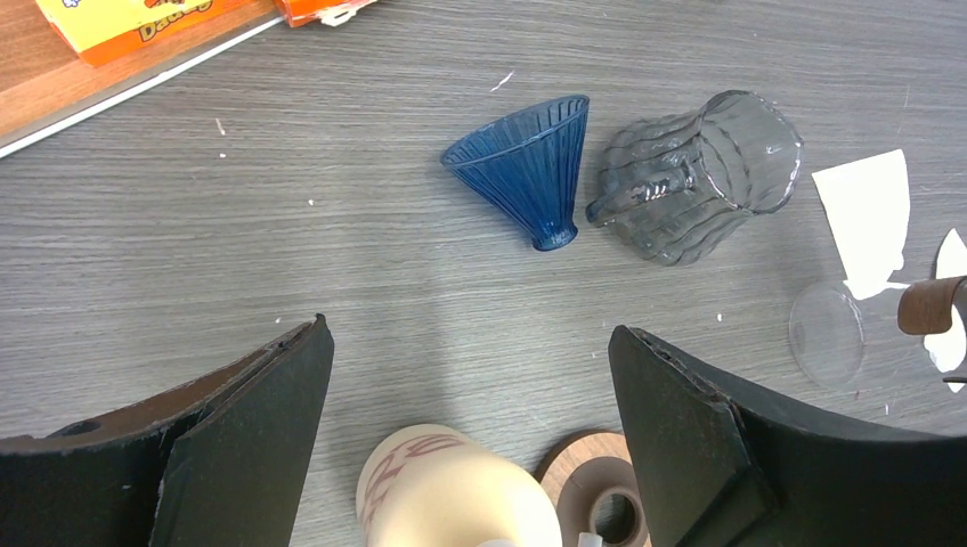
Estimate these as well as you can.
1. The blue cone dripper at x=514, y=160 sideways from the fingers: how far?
Right: 0.8 in
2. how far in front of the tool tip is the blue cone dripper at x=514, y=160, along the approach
5.6 in
